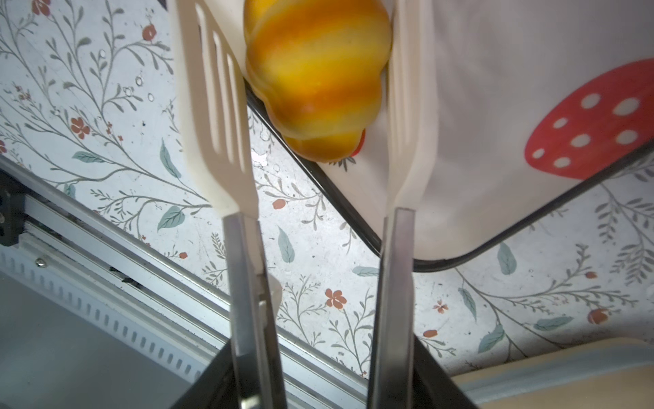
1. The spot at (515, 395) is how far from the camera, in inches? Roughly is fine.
The depth is 6 in.
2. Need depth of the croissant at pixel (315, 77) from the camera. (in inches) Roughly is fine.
4 in.
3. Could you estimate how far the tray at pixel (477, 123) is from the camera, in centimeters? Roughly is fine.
Estimated at 13 cm.
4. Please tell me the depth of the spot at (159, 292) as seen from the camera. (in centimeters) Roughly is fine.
Maybe 22 cm.
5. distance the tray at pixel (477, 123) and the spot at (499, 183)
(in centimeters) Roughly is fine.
4 cm or so.
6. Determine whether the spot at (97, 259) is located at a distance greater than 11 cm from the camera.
yes
